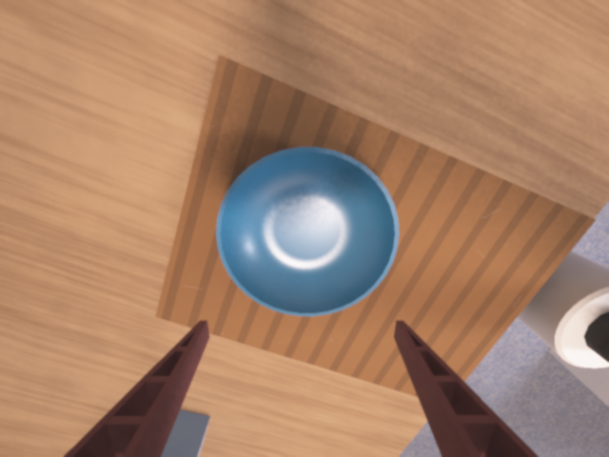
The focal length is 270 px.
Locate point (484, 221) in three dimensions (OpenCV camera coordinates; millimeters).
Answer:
(146, -6, 219)

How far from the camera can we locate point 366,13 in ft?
0.57

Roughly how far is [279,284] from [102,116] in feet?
0.59

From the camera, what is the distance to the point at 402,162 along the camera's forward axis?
20.4 centimetres

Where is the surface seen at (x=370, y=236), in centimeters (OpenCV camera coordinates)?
(5.2, 0.6, 21.1)

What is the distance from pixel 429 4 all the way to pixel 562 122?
0.13 metres

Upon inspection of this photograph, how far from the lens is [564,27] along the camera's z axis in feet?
0.57

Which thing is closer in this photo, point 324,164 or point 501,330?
point 324,164

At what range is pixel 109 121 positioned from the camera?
0.641ft

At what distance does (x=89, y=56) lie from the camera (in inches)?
7.14

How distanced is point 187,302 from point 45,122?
0.17 metres

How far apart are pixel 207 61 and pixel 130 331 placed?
24.8 cm

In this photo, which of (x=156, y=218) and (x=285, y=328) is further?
(x=285, y=328)

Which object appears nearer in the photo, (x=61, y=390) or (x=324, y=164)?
(x=324, y=164)

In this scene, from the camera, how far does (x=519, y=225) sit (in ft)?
0.72

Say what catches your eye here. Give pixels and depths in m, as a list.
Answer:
- bowl [307,231]: 0.219 m
- cube [186,435]: 0.277 m

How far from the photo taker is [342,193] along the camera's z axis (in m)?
0.21

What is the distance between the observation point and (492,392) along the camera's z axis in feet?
4.12
